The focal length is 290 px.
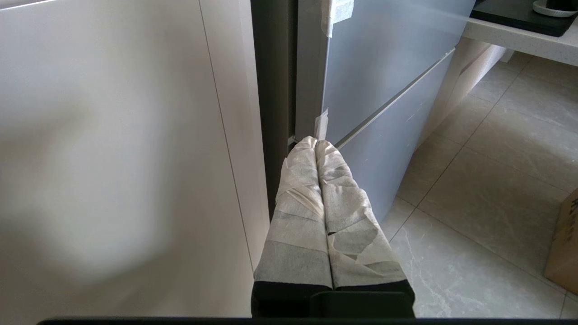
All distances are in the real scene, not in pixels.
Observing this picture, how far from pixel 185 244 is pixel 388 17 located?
43.1 cm

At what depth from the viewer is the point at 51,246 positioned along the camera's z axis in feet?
0.90

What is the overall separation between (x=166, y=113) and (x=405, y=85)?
495 mm

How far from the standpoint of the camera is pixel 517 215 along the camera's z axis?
1311 millimetres

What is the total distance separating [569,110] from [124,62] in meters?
2.52

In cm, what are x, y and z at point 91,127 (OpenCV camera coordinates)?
(-16.8, -3.2, 25.2)

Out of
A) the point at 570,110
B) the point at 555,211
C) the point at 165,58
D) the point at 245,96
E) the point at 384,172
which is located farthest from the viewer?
the point at 570,110

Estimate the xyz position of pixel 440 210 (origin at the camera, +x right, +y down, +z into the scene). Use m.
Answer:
(0.702, 0.209, 1.340)

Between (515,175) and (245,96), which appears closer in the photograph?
(245,96)

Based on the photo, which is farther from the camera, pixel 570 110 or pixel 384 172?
pixel 570 110

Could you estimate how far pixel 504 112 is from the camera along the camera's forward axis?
1851 millimetres

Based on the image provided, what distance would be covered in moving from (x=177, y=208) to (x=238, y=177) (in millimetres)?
105

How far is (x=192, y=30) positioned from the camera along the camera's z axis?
0.28 meters

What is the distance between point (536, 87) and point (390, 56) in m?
2.25

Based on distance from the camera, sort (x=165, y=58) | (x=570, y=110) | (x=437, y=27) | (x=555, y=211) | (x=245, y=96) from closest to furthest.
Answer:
(x=165, y=58) < (x=245, y=96) < (x=437, y=27) < (x=555, y=211) < (x=570, y=110)

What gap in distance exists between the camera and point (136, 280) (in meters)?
0.39

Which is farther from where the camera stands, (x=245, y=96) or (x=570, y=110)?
(x=570, y=110)

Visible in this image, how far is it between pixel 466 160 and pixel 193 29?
166.0 centimetres

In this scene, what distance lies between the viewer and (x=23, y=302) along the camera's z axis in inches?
11.05

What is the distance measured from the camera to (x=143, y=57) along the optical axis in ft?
0.84

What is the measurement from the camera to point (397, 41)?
1.526 feet

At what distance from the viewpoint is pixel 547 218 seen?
1297mm

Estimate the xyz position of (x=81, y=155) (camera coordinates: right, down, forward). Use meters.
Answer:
(-0.181, -0.008, 0.257)
